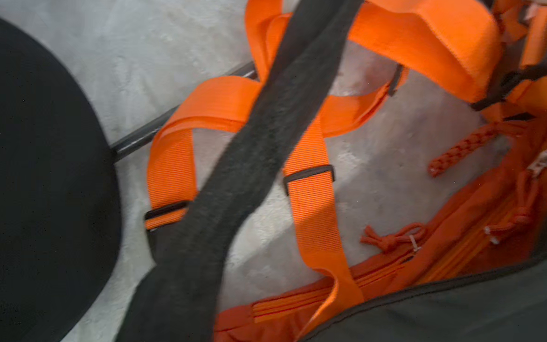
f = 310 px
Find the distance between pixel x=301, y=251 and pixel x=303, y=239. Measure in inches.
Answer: 0.4 in
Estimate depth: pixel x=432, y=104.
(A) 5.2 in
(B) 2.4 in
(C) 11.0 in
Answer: (C) 11.0 in
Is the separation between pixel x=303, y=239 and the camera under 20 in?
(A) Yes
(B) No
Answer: (A) Yes
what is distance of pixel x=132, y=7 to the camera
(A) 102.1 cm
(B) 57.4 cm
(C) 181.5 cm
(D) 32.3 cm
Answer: (D) 32.3 cm
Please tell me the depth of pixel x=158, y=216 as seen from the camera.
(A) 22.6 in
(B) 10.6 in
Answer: (B) 10.6 in
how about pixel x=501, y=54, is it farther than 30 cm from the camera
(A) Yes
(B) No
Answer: (B) No
